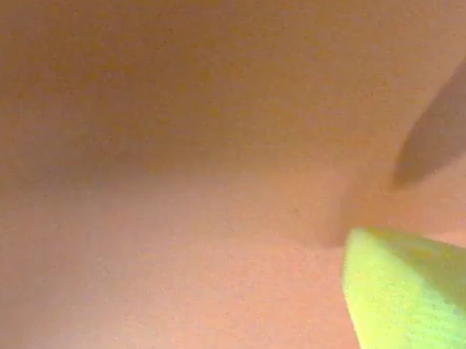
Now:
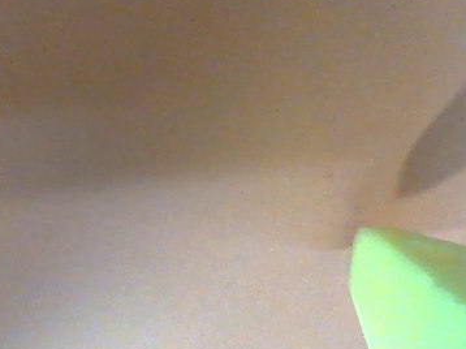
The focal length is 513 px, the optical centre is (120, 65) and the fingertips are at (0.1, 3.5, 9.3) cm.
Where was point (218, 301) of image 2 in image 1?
[214, 305]
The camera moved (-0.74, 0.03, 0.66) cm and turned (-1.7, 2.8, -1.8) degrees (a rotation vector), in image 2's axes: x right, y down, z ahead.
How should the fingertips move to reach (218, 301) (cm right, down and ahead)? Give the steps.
Same point in image 1: (214, 305)
Lens distortion: small
Without the rotation = (214, 305) rotated by (1.7, -2.8, 1.8) degrees = (180, 287)
Disparity in x = 180 - 218 = -38 px
Pixels from centre = 180 - 120 = 60 px
Depth = (focal length · move right - pixels from centre · move ahead) / disparity = (513 · (-0.74) - 60 · 0.66) / (-38) = (-379.62 - 39.6) / (-38) = -419.22 / (-38) = 11.0 cm
Right of the camera = (x - centre x) · depth / focal length = (218 - 120) · 11.0 / 513 = 2.1 cm
Down from the camera = (y - centre y) · depth / focal length = (301 - 65) · 11.0 / 513 = 5.1 cm
From the fingertips = (right, down, depth) - fingertips = (2.1, 5.1, 11.0) - (0.1, 3.5, 9.3) = (2.0, 1.6, 1.7) cm
Between the fingers? no
